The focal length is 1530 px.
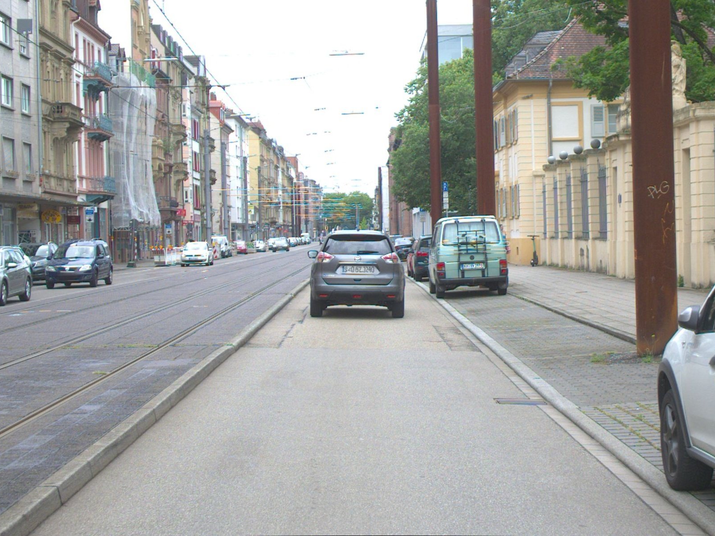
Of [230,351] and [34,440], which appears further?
[230,351]

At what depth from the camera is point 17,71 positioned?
71.4m

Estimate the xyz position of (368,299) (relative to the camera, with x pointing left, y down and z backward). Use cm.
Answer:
(-20, 58, -2846)

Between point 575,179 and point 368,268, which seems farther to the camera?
point 575,179

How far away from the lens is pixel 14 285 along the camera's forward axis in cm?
3781

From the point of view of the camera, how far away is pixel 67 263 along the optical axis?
52319 millimetres

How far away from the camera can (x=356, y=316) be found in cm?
2929

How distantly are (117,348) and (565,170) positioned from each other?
1634 inches

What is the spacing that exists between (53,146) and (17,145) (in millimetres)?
8324

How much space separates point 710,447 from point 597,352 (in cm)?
1136

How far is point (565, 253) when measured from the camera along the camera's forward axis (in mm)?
59418

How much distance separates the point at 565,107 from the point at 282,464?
54239 mm

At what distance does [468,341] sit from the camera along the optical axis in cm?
2310

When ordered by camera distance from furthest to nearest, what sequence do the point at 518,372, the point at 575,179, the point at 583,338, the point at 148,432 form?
the point at 575,179 > the point at 583,338 > the point at 518,372 > the point at 148,432

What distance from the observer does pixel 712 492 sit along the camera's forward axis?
9137 millimetres

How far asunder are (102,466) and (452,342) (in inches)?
527

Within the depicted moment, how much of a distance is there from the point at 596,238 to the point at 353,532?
43730 mm

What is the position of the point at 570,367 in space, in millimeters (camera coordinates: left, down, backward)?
(-2525, 1174, -18122)

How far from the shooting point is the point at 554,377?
17127 millimetres

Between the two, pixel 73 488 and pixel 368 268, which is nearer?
pixel 73 488

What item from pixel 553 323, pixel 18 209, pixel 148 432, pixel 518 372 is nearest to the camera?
pixel 148 432

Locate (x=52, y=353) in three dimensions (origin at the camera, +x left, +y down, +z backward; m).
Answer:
(3.80, 1.06, -19.11)

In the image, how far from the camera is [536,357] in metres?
19.7
